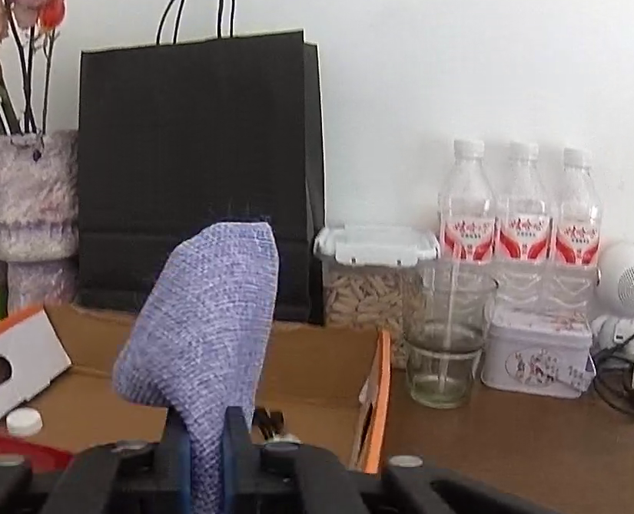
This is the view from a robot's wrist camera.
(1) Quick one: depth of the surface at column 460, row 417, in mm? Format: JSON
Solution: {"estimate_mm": 470}
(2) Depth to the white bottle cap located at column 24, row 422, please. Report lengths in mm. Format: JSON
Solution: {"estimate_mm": 396}
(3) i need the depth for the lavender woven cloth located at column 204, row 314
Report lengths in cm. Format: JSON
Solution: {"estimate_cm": 12.7}
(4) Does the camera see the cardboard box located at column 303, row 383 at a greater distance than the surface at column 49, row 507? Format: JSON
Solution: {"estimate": true}
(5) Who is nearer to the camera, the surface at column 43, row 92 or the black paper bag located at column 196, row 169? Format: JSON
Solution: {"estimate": "black paper bag located at column 196, row 169"}
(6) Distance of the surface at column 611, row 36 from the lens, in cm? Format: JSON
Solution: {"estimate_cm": 56.0}
